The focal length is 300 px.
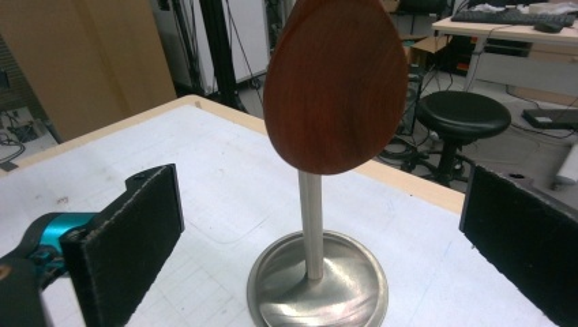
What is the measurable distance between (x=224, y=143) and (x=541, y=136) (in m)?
1.899

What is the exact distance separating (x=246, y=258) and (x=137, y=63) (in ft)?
6.247

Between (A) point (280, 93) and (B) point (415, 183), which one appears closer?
(A) point (280, 93)

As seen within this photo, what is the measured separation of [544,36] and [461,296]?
4.091 ft

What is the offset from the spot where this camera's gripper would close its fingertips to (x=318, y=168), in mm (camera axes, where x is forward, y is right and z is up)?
(57, 8, 3)

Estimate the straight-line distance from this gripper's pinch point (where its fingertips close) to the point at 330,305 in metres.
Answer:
0.221

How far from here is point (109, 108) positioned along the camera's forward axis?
184.5 cm

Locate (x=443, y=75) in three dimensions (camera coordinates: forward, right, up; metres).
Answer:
(2.518, 1.322, 0.747)

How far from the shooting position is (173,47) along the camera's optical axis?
223.3cm

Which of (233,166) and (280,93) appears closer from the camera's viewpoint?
(280,93)

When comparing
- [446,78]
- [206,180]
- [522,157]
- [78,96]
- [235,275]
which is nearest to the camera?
[235,275]

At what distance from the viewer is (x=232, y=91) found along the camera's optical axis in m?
1.598

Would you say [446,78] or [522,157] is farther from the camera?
[446,78]

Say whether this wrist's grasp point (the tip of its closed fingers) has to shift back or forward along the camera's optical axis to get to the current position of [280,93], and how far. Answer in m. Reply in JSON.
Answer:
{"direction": "forward", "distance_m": 0.036}

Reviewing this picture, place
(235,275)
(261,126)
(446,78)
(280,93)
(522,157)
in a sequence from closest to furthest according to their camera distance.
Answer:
(280,93)
(235,275)
(261,126)
(522,157)
(446,78)

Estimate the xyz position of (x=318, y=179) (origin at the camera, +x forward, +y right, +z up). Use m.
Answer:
(0.231, 0.023, -0.013)

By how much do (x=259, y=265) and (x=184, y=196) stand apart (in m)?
0.184

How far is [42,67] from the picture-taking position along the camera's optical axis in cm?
156.8

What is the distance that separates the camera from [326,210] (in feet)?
1.339

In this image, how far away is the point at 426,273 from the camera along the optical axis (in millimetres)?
317

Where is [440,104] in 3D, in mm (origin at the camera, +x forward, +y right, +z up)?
(1114, 574, 222)

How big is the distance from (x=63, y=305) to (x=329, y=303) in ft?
0.934

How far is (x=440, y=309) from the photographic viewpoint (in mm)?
284

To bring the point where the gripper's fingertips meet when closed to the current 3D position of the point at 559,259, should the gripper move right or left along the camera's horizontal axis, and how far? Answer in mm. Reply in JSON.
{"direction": "right", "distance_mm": 41}

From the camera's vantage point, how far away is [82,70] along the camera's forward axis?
5.498 feet

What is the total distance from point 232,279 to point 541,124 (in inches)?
83.82

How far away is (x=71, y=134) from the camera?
178.2 centimetres
